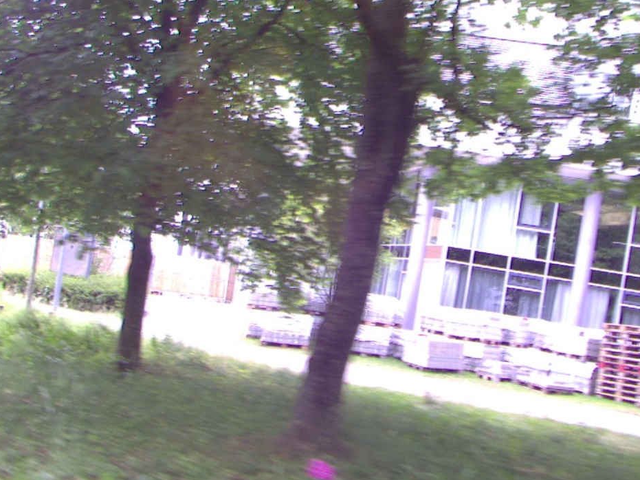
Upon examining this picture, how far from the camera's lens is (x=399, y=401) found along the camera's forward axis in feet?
32.0

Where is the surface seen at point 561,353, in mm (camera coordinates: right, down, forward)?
(6034, 2704, 16150)

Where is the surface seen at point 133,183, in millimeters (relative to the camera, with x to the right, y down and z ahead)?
(-1566, -446, 6125)

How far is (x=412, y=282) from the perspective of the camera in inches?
865

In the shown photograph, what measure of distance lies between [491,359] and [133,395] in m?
11.6

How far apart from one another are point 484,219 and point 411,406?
14.3 metres

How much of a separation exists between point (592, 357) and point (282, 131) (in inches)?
394

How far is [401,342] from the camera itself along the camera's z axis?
1787cm

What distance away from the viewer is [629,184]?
7519 millimetres

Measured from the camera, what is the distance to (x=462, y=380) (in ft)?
50.5

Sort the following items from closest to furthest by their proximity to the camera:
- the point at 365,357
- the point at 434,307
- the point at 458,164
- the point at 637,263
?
the point at 458,164, the point at 365,357, the point at 434,307, the point at 637,263

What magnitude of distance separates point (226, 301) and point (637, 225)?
73.3 feet

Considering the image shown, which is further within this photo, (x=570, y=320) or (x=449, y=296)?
(x=449, y=296)

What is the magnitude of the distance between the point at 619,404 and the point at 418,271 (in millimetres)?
8975

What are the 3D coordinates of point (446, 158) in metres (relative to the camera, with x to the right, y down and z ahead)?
(1.81, -1.11, 9.59)

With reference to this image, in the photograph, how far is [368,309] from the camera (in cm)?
549

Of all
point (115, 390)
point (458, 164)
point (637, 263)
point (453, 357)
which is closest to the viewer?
point (115, 390)

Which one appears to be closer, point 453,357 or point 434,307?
point 453,357

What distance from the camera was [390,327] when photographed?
58.1ft

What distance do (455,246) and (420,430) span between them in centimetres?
1566

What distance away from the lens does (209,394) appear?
26.4 feet

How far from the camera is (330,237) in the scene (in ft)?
32.7

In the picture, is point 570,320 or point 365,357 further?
point 570,320
